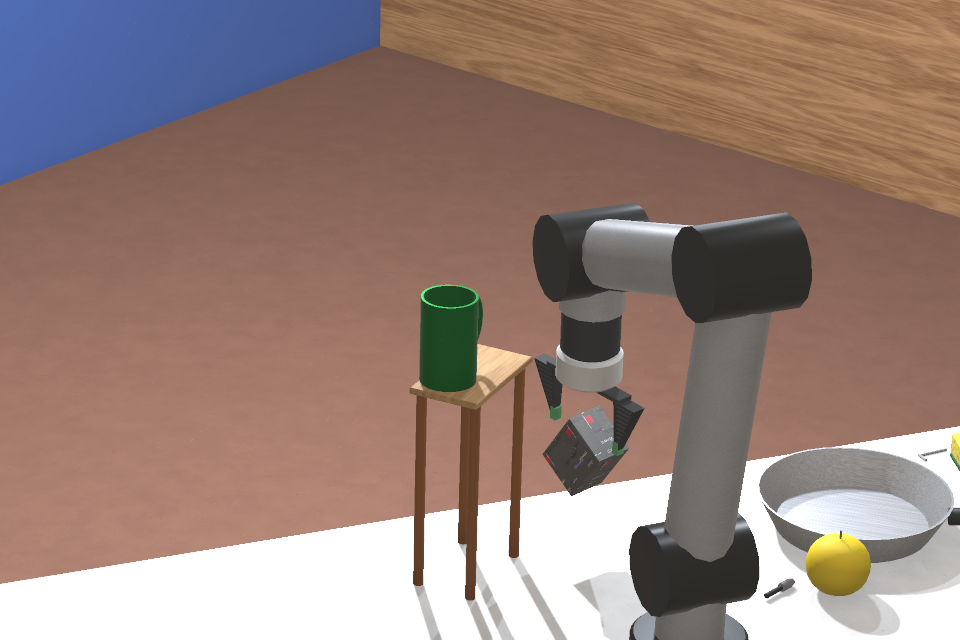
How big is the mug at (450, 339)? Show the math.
Real size ≈ 12.1 cm
Edge pixels: (450, 391), (452, 285)
Apparent size = sqrt((452 - 450)^2 + (391 - 285)^2) = 106 px
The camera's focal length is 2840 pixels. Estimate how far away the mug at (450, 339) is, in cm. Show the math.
Depth = focal length * real size / apparent size = 2840 * 12.1 / 106 = 324.2 cm
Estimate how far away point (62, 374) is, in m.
5.69
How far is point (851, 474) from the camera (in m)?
3.56
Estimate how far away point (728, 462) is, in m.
3.01
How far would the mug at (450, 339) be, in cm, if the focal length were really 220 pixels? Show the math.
Depth = focal length * real size / apparent size = 220 * 12.1 / 106 = 25.1 cm
